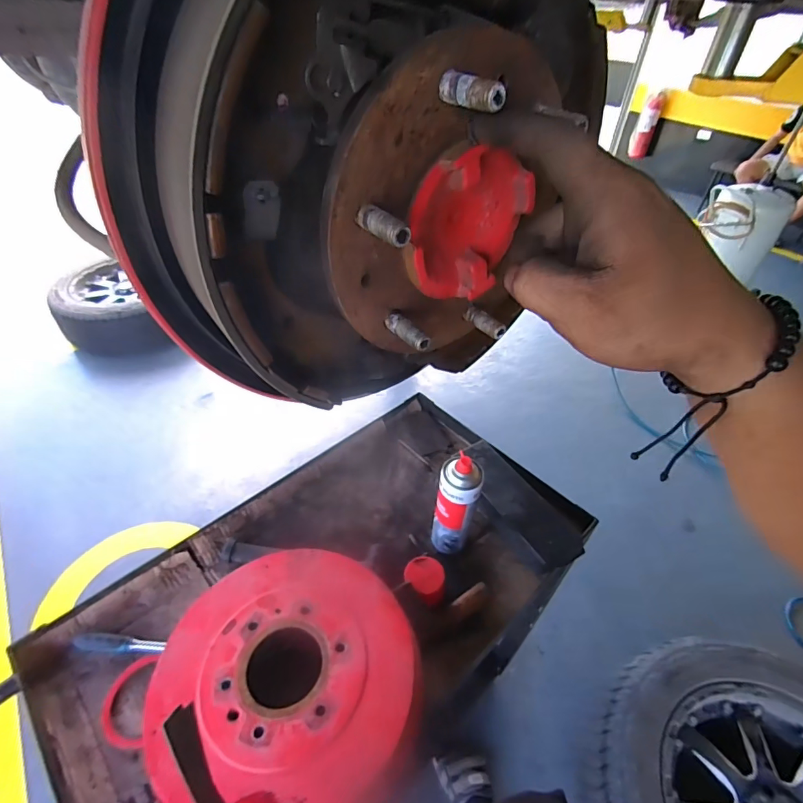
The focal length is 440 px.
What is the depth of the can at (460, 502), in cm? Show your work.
Edge pixels: (464, 451), (450, 554)
Physical size ≈ 17.0 cm
Size in pixels = √((464 - 450)² + (554 - 451)²) = 104 px
Distance from the camera = focal length × physical size / size in pixels = 440 × 17.0 / 104 = 71.9 cm
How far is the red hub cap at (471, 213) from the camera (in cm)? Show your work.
Edge pixels: (473, 146), (473, 301)
Physical size ≈ 9.2 cm
Size in pixels = 301 - 146 = 155 px
Distance from the camera = focal length × physical size / size in pixels = 440 × 9.2 / 155 = 26.1 cm
